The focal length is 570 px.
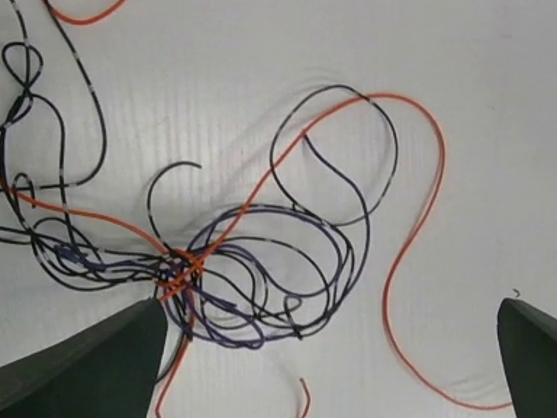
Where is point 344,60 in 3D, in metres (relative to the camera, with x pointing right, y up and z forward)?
(0.034, 0.076, 0.295)

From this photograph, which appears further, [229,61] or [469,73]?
[469,73]

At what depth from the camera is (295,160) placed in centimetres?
29.0

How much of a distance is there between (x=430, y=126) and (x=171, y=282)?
0.550 ft

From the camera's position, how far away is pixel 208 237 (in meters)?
0.275

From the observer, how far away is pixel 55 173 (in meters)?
0.248

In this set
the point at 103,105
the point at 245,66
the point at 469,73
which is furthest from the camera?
the point at 469,73

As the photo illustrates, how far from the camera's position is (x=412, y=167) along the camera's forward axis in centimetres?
31.9

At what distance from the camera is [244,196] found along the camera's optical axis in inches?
11.10

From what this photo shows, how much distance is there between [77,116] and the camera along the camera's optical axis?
0.817 ft

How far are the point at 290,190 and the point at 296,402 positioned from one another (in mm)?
117

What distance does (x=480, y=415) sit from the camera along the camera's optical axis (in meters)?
0.368

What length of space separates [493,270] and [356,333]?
0.106 metres

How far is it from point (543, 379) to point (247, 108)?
198 millimetres

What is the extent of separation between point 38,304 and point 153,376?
0.131 metres

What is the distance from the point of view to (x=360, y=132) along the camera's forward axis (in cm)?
30.3

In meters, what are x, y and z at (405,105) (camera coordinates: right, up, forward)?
(0.070, 0.057, 0.312)

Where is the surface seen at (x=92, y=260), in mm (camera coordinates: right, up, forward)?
(-81, -23, 257)

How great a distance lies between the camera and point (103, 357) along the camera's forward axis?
0.113 metres

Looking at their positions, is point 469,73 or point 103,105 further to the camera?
point 469,73

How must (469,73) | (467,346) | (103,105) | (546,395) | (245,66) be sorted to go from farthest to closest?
1. (467,346)
2. (469,73)
3. (245,66)
4. (103,105)
5. (546,395)

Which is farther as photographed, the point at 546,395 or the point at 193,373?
the point at 193,373

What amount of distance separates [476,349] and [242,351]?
0.534 ft
